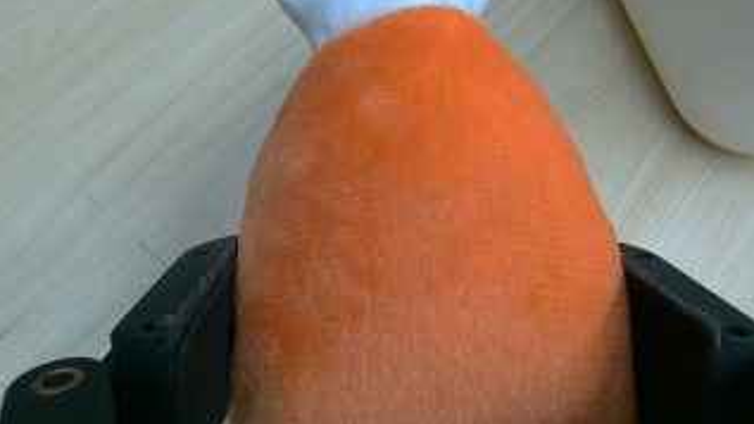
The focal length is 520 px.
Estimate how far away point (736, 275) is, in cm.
18.1
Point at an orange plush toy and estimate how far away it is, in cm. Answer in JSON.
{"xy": [434, 391], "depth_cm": 6.4}
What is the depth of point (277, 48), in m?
0.194
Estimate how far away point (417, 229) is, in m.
0.069
